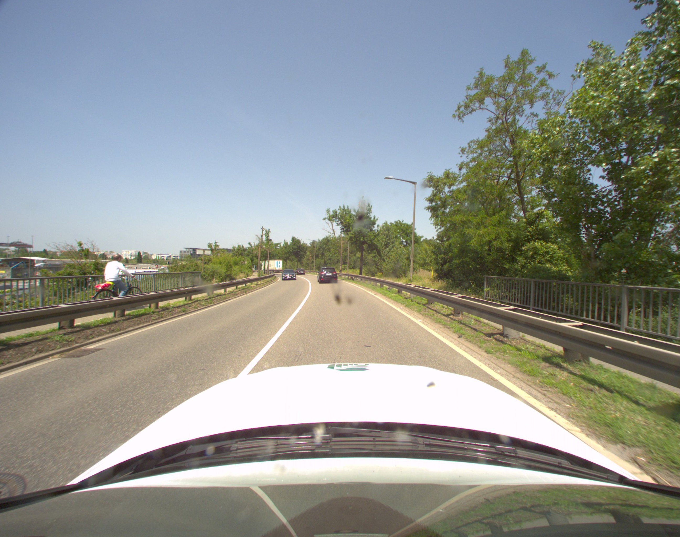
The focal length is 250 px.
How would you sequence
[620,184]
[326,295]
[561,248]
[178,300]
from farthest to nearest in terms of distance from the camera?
[326,295] > [178,300] > [561,248] > [620,184]

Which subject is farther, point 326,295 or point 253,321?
point 326,295

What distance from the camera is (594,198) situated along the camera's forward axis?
21.4 feet

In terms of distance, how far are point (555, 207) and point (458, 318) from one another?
149 inches

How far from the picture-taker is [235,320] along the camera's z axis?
7.56 m

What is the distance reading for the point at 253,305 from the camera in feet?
34.8

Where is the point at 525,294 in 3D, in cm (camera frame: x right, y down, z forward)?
(618, 94, 871)

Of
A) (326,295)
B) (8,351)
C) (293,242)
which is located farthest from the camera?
(293,242)

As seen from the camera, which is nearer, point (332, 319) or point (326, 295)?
point (332, 319)

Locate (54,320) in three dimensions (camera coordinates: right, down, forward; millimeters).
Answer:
(-5725, 1035, 5011)

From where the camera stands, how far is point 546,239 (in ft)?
32.8

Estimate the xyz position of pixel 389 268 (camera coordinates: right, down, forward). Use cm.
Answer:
(589, 20, 3352)

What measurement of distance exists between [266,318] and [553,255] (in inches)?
415

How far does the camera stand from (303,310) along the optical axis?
9.01 meters

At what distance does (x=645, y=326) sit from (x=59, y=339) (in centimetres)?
1157

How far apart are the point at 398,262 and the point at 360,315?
973 inches

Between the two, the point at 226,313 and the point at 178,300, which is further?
the point at 178,300

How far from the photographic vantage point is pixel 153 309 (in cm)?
802

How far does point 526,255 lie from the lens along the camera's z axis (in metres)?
9.96

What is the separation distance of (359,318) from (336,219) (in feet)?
64.9

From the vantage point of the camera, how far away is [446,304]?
690 centimetres

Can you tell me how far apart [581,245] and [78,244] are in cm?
2316

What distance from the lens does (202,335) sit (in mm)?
5903
